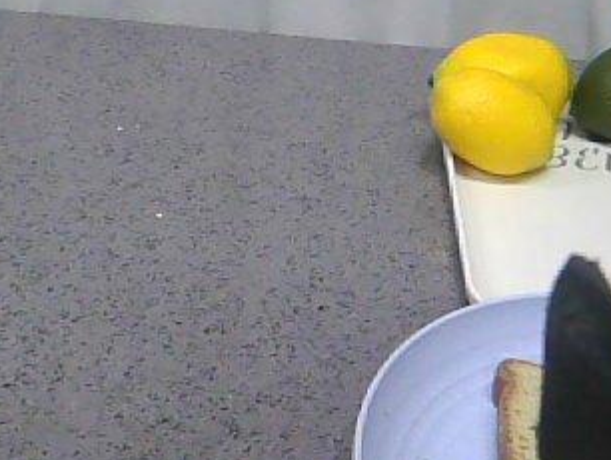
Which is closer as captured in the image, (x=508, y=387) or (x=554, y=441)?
(x=554, y=441)

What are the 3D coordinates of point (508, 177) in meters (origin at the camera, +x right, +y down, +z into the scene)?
(0.121, -0.032, 0.588)

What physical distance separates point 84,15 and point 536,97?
372 mm

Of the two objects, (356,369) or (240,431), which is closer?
(240,431)

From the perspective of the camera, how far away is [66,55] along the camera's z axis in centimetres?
69.6

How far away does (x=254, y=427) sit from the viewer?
1.315 ft

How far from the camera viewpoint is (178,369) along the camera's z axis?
1.399 feet

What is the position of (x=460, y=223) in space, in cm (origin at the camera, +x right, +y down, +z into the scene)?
(8.1, -0.4, 51.9)

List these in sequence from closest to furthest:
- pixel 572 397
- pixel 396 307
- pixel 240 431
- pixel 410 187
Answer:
1. pixel 572 397
2. pixel 240 431
3. pixel 396 307
4. pixel 410 187

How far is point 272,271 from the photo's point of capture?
0.49 meters

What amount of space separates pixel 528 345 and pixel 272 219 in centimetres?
16.4

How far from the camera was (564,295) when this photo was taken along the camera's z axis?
4.28 inches

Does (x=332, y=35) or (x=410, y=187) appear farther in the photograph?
(x=332, y=35)

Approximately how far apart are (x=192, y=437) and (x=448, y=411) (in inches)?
4.06

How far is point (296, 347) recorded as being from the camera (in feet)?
1.46

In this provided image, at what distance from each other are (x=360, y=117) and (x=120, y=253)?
0.22 m

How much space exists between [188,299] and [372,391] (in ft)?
0.41

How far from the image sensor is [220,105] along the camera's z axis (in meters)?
0.65

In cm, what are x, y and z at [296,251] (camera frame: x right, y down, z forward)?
(-0.5, 1.1, 50.8)

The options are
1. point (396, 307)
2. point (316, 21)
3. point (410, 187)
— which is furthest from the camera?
point (316, 21)

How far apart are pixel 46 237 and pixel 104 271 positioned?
43mm

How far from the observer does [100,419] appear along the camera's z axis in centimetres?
39.8

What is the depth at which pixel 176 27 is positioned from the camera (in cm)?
75.5
